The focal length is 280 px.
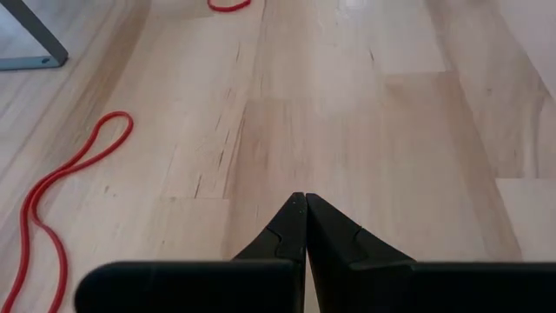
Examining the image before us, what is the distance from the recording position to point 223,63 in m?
0.219

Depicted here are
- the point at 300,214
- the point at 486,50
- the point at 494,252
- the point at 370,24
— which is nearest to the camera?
the point at 300,214

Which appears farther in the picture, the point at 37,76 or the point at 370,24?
the point at 37,76

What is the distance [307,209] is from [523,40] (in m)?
0.212

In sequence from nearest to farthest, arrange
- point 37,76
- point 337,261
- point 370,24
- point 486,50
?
point 337,261, point 486,50, point 370,24, point 37,76

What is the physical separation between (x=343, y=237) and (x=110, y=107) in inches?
8.27

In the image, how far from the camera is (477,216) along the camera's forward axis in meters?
0.138

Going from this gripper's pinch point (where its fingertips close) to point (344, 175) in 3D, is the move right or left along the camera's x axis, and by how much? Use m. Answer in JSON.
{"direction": "right", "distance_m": 0.026}

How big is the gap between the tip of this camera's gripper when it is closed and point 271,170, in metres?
0.062

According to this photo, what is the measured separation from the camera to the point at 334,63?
205mm

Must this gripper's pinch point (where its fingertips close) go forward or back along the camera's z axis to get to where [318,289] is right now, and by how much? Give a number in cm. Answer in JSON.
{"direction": "back", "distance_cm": 2.4}

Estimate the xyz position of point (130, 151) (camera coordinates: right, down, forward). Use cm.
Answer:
(-10.0, -0.5, 18.8)

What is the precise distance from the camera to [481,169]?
0.492 ft

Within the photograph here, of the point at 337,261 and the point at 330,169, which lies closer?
the point at 337,261

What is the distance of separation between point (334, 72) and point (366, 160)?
0.073m

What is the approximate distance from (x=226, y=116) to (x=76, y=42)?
191 mm

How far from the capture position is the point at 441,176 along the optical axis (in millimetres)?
151

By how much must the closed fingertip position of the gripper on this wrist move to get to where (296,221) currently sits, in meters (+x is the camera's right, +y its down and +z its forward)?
(-0.005, -0.001, -0.030)

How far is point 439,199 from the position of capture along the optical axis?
145 mm

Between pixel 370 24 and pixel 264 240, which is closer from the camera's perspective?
pixel 264 240

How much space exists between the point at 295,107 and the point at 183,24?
14.7 cm

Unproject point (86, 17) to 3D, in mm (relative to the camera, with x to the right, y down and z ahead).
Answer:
(-199, -145, 286)

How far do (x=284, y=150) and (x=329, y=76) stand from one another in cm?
6.6

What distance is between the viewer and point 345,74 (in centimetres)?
19.7

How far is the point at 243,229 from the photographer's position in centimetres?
15.2

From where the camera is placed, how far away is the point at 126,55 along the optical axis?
24.2 centimetres

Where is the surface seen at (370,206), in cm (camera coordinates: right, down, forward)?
(4.8, 2.5, 14.9)
